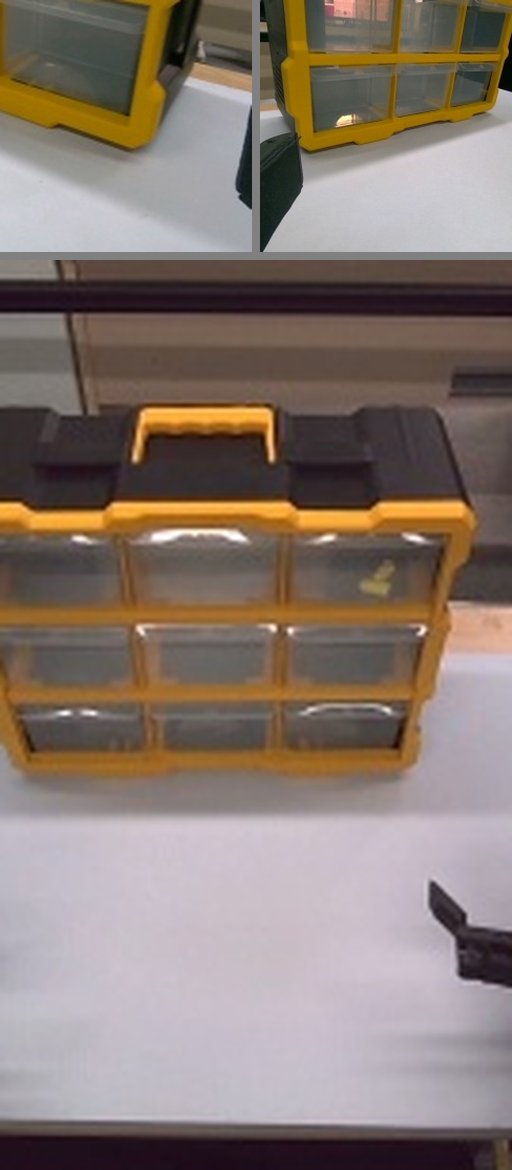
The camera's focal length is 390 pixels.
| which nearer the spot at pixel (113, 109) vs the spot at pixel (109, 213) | spot at pixel (109, 213) |
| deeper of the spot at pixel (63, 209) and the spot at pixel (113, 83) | spot at pixel (113, 83) |
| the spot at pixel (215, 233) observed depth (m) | 0.240 |
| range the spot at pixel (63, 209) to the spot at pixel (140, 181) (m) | 0.059 |
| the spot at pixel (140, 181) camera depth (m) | 0.268 |
